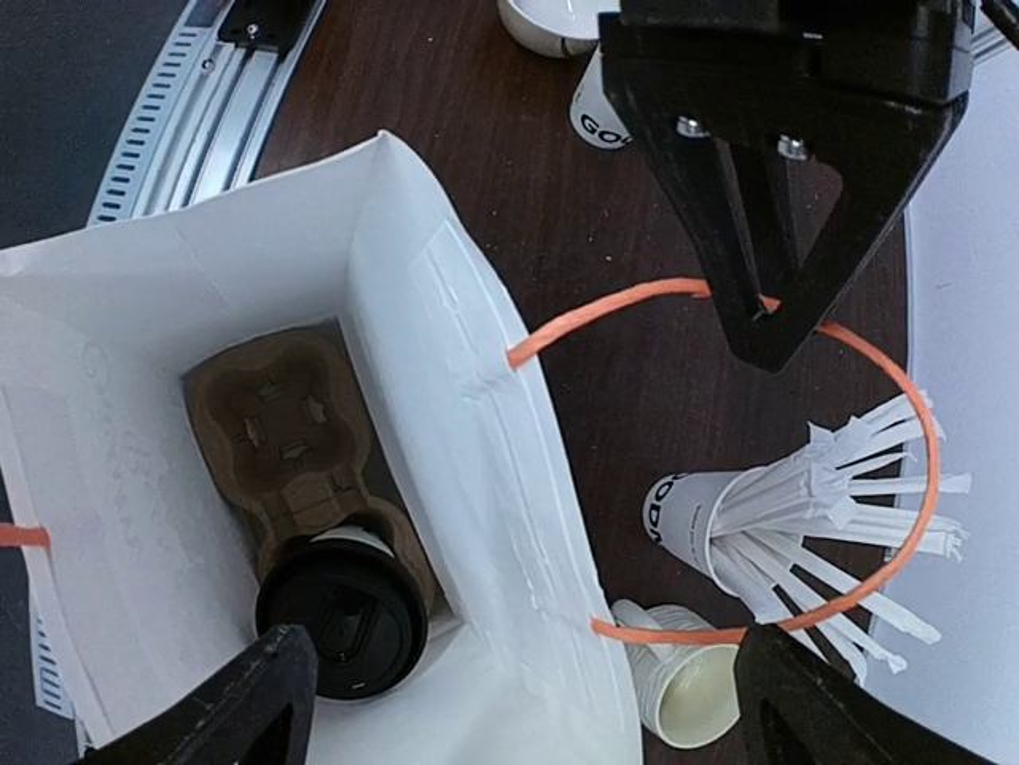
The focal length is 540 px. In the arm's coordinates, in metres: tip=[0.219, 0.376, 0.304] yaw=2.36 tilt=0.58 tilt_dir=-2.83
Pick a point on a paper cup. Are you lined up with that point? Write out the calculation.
Paper cup: at (685, 684)
Going straight down, the gripper lands at: (405, 498)
Offset right in the picture ≈ 0.221 m
Offset up in the picture ≈ -0.175 m
Picture right, in the arm's axes = (cos(yaw), sin(yaw)) = (cos(2.36), sin(2.36)) = (-0.710, 0.704)
Picture up, in the arm's axes = (-sin(yaw), cos(yaw)) = (-0.704, -0.710)
Move = offset right · picture right + offset up · picture up = 0.221 · (-0.710, 0.704) + (-0.175) · (-0.704, -0.710) = (-0.034, 0.280) m
New position = tip + move = (0.219, 0.376) + (-0.034, 0.280) = (0.185, 0.656) m
Distance to move = √((-0.034)² + 0.280²) = 0.282 m
Lined up (within 0.02 m)? 0.282 ≥ 0.02, so no
